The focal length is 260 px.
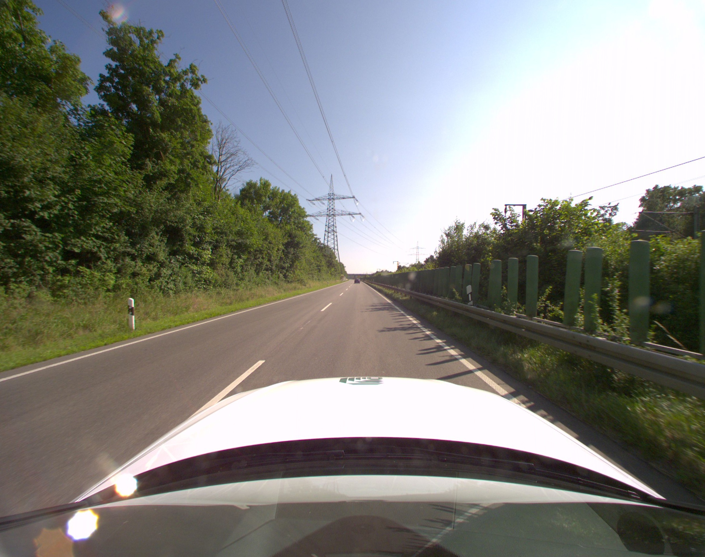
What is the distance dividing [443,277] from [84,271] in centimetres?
1353

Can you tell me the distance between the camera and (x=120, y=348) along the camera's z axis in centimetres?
598

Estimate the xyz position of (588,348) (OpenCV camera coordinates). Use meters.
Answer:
(3.06, 0.93, 3.49)

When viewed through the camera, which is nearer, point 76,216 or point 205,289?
point 76,216

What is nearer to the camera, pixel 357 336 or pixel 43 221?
pixel 357 336

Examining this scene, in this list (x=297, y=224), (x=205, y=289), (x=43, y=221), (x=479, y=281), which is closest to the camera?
(x=479, y=281)

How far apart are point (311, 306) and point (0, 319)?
401 inches

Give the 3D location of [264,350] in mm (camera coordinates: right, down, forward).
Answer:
(-2021, 1573, 5755)

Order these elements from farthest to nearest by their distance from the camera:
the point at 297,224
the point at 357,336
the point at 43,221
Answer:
the point at 297,224 > the point at 43,221 > the point at 357,336

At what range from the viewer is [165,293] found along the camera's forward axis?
13.1 metres

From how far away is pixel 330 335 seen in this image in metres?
7.23

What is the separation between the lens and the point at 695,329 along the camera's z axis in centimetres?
258

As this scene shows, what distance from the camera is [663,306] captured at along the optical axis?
4.57 m

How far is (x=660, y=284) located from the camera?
4646 mm

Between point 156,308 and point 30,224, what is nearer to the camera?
point 30,224

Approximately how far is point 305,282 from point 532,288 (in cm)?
3895

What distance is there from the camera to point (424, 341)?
6.37 meters

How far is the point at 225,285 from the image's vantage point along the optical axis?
1924 cm

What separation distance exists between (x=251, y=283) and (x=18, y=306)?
52.7ft

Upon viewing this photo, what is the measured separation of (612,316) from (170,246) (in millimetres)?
17124

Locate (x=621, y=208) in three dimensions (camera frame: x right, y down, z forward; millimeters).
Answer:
(38125, -9828, 38144)

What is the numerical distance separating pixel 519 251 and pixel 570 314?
5.42 metres

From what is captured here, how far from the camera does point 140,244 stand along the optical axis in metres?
12.0
